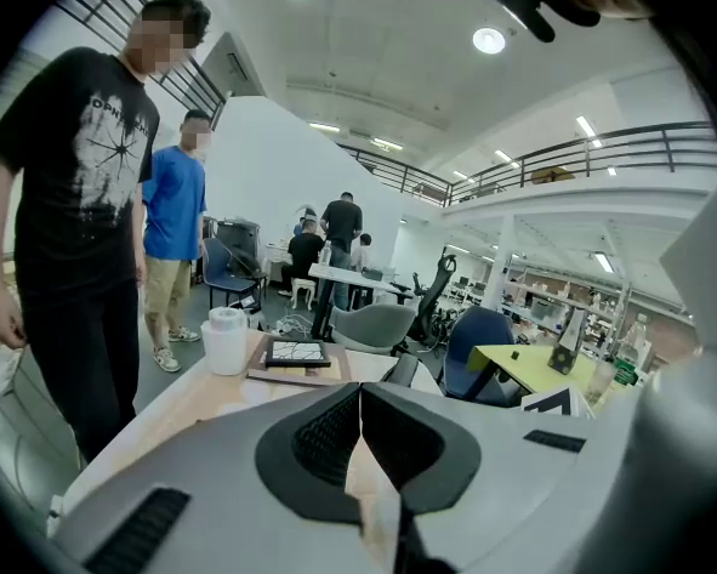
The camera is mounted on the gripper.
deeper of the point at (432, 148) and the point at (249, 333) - The point at (432, 148).
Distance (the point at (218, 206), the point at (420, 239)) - 16.4 ft.
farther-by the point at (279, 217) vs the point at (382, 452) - 8.8 ft.
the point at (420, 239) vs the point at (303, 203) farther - The point at (420, 239).
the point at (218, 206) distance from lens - 8.0 ft.
